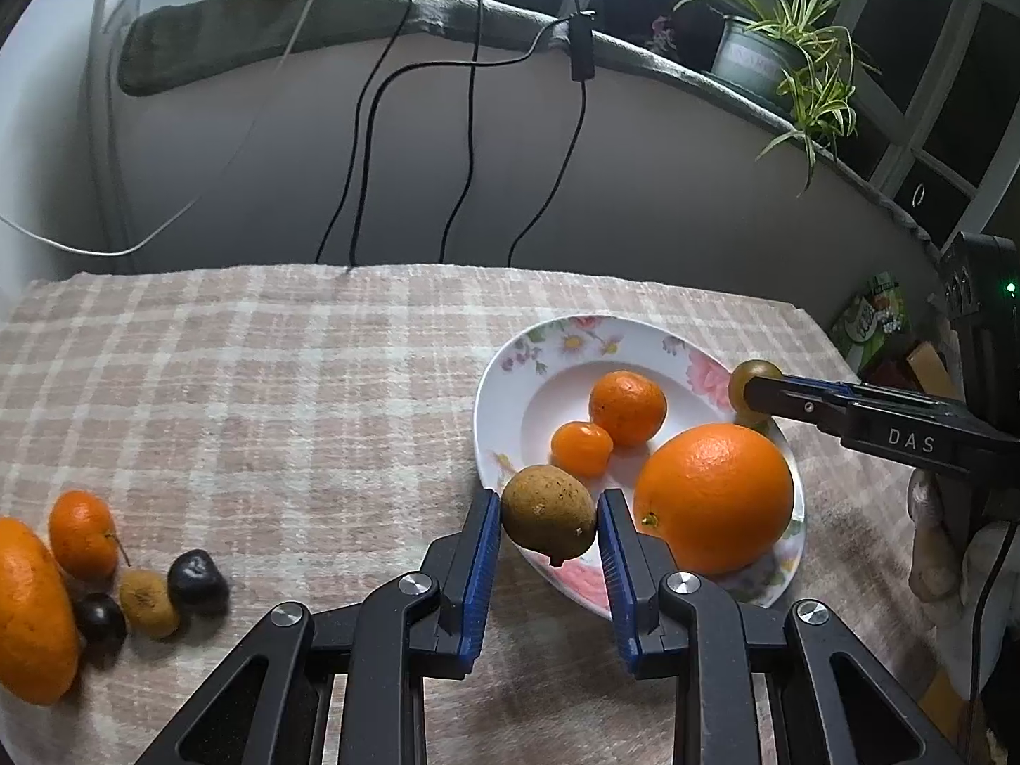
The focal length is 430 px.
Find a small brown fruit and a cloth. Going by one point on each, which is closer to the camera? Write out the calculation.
Small brown fruit: pixel (547, 508), depth: about 11.0 cm
Cloth: pixel (278, 420), depth: about 17.9 cm
Compare the depths: 11.0 < 17.9
Closer to the camera: small brown fruit
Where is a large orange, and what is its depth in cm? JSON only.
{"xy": [715, 489], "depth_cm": 15.0}
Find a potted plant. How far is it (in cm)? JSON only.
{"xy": [789, 61], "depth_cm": 34.9}
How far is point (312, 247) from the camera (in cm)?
37.6
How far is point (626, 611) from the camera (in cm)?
7.1
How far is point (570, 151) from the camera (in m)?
0.381
